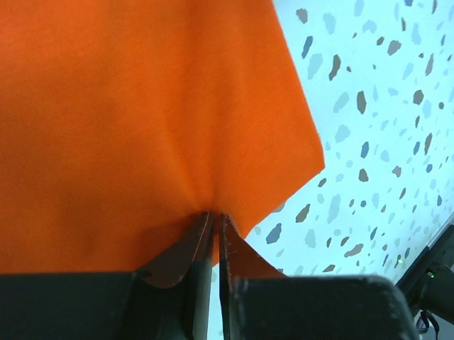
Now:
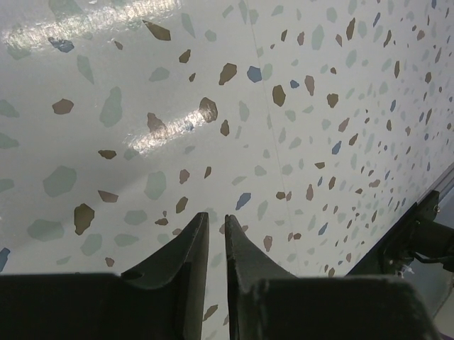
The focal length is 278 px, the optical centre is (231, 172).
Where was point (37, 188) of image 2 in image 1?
out of view
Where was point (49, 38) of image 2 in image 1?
out of view
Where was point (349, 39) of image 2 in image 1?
hidden
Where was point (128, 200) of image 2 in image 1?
out of view
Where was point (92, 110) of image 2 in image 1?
out of view
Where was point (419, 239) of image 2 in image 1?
[434, 300]
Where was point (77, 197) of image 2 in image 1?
out of view
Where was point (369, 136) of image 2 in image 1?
[330, 200]
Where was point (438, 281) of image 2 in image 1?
out of view
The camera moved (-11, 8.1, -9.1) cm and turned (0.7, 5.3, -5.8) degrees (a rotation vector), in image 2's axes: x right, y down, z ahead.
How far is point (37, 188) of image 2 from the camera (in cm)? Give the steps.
Match in image 1: out of view, so can't triangulate
Depth by eye: about 15.3 cm
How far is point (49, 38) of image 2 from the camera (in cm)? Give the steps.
Match in image 1: out of view, so can't triangulate
Depth by eye: about 13.8 cm
